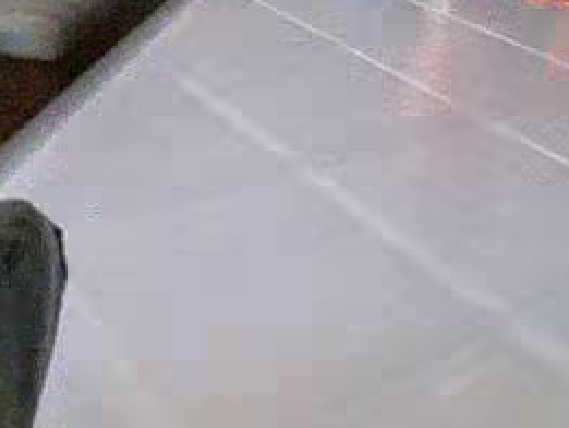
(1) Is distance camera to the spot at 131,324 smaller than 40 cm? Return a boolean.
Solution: True
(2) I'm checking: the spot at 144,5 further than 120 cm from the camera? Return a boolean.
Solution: False
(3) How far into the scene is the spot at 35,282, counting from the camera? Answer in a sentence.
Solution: The depth is 9.1 cm.
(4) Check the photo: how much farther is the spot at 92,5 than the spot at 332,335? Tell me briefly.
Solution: 23.6 cm behind.
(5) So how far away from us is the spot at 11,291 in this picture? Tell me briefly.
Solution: About 8.4 cm from the camera.
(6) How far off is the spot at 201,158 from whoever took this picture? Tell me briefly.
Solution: Estimated at 31.3 cm.
